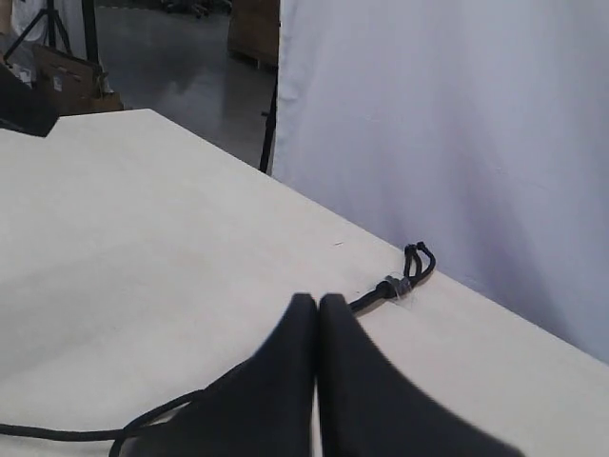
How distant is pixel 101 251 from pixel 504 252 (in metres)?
0.724

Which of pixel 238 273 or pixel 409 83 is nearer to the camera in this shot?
pixel 238 273

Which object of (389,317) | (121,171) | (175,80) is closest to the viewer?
(389,317)

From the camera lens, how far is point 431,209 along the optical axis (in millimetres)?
1005

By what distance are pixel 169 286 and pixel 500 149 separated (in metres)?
0.654

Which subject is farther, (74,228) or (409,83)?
(409,83)

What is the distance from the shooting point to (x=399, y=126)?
101.7cm

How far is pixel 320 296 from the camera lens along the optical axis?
568 millimetres

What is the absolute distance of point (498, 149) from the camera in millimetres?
883

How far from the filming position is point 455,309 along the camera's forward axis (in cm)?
60.2

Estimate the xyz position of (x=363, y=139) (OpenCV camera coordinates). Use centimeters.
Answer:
(13.9, -16.4, 109.0)

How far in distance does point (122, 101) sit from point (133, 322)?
3.165m

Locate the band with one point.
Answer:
(392, 285)

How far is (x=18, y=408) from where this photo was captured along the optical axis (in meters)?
0.372

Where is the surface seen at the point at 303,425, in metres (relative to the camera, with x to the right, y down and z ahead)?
(0.000, 0.028, 0.062)

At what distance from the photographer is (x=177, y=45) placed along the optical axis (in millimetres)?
5071

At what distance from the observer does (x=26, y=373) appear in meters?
0.401

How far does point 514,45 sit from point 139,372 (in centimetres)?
78.4
